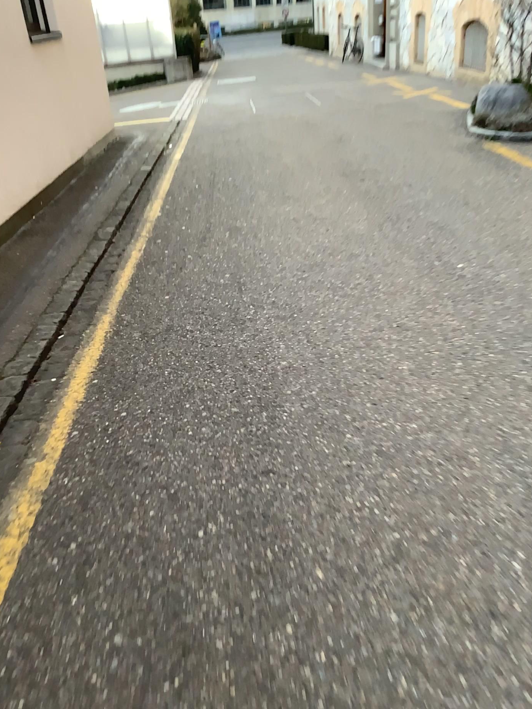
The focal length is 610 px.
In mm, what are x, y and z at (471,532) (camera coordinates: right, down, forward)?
(562, 486, 1678)

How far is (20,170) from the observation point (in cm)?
474

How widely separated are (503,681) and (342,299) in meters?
2.11

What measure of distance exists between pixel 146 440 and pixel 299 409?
57 centimetres

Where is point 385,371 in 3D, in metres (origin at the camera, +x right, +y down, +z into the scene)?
(0.48, 0.07, 2.49)

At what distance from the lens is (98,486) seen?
2.03 metres

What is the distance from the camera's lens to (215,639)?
1.47m

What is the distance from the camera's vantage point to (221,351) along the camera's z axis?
2.80 m

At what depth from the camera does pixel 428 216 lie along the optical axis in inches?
168

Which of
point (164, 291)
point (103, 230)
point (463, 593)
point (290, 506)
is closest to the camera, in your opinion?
point (463, 593)

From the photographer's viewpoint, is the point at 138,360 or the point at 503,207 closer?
the point at 138,360

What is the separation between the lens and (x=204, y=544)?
175 cm

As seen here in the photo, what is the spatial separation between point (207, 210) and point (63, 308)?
1.87 m

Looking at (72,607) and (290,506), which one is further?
(290,506)

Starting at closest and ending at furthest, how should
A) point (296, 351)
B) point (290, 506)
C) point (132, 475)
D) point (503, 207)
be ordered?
point (290, 506)
point (132, 475)
point (296, 351)
point (503, 207)

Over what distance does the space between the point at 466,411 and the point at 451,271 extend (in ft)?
4.60

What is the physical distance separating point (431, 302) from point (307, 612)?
6.26ft

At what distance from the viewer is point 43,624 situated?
1562mm

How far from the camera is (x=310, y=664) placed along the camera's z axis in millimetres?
1387

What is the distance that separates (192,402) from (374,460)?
79cm

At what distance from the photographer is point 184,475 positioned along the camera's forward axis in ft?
6.68

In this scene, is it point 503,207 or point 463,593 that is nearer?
point 463,593

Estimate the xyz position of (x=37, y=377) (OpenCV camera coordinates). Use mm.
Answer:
(-1016, 101, 2731)
